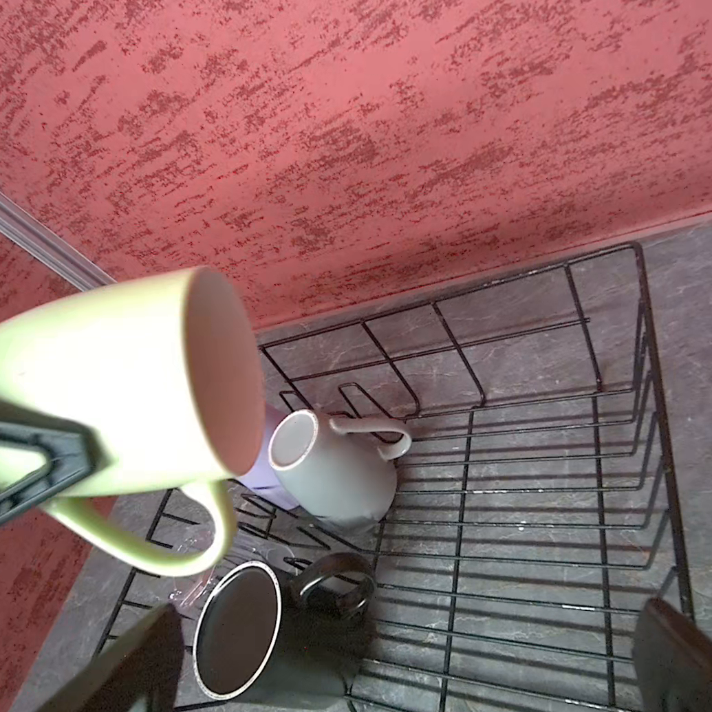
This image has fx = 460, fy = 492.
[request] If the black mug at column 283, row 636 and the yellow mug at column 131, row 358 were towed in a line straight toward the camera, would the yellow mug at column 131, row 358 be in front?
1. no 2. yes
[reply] 2. yes
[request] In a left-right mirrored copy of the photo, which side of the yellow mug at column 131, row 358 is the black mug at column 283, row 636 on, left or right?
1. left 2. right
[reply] 1. left
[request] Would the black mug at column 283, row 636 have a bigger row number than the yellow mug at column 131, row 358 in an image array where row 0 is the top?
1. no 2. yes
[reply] 2. yes
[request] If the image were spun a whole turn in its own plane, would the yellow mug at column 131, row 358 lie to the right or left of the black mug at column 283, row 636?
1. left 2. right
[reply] 1. left
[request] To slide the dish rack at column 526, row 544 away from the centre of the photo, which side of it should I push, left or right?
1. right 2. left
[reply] 2. left
